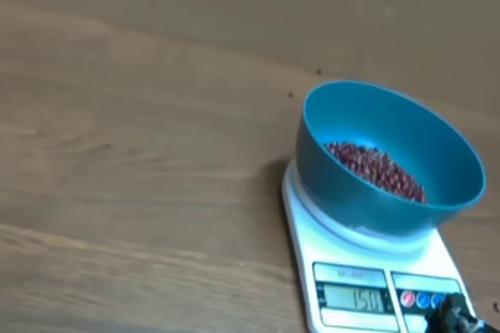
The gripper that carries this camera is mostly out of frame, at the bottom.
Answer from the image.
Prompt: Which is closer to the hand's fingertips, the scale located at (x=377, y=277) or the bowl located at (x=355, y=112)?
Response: The scale.

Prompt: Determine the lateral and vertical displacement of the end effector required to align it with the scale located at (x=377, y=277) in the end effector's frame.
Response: Right by 14.3 cm and down by 19.2 cm.

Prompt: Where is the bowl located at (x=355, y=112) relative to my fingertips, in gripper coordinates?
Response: Right by 15.0 cm, down by 9.6 cm and forward by 39.0 cm.

